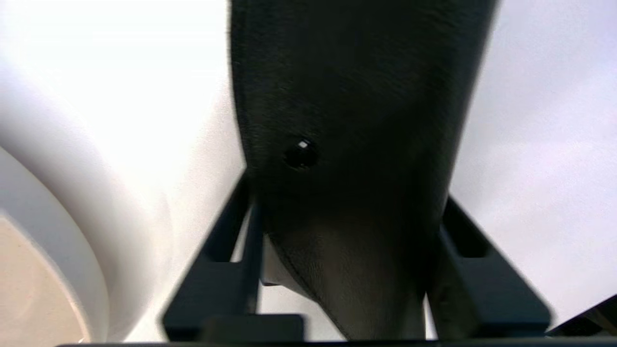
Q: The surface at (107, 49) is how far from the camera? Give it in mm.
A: 104
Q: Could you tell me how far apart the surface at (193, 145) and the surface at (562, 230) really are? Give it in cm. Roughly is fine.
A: 17
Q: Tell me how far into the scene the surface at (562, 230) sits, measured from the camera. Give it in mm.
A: 144
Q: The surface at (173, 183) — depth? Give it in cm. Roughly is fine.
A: 13
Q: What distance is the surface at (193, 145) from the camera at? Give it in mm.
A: 121
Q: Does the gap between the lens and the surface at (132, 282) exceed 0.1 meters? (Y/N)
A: Y
